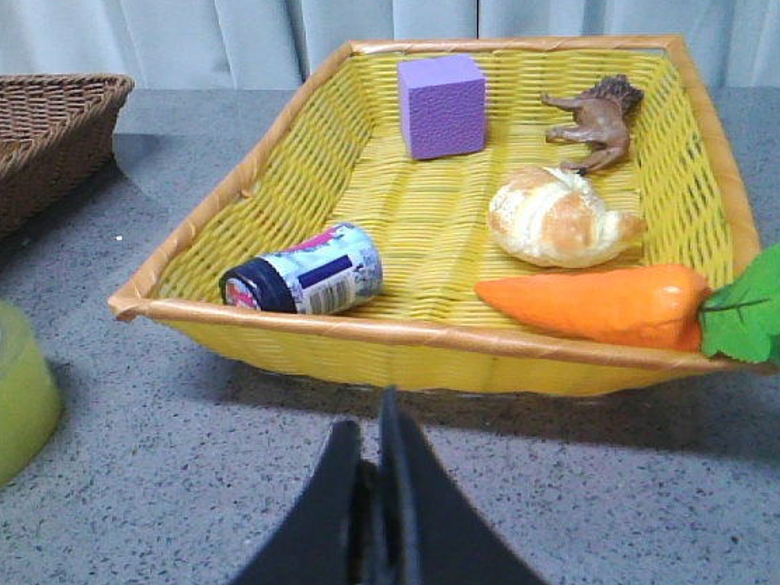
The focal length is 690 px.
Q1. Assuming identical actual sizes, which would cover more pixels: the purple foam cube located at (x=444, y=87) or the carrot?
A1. the carrot

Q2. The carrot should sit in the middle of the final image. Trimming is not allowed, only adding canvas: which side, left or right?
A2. right

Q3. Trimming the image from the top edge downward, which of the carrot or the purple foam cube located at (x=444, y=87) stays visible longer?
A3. the carrot

